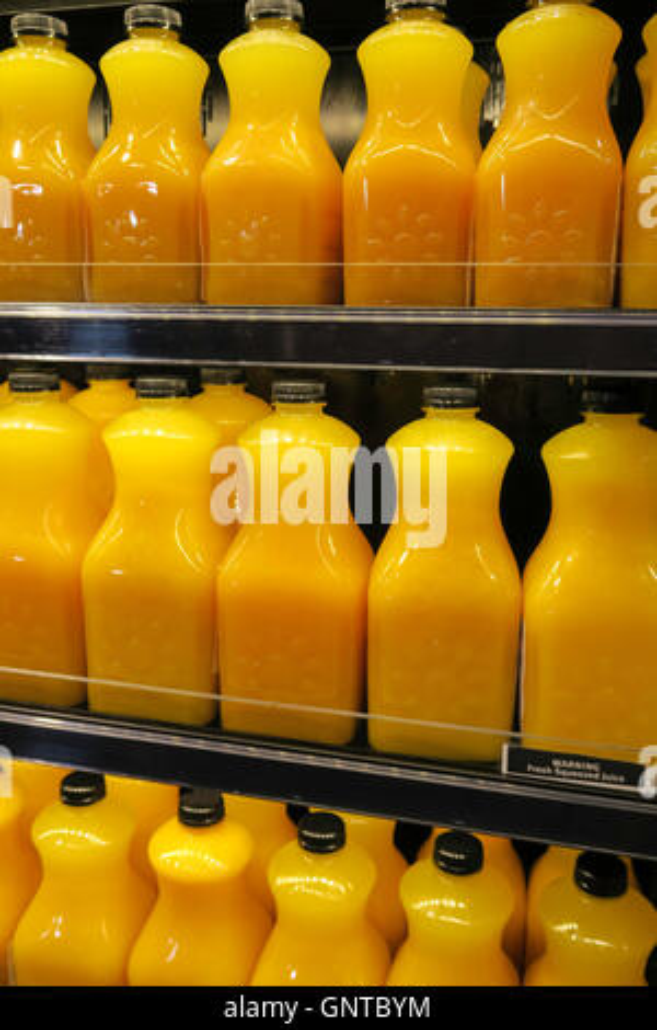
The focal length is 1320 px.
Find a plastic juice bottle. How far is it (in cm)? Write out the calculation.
Position in the image: (443, 592)
Opposite edges: (439, 754), (452, 386)
Apparent span = sqrt((452 - 439)^2 + (754 - 386)^2) = 368 px
Real span: about 26.5 cm
Depth = focal length * real span / apparent span = 1320 * 26.5 / 368 = 95.1 cm
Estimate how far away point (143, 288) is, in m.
1.019
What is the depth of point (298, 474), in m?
0.984
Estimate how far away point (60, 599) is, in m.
1.034
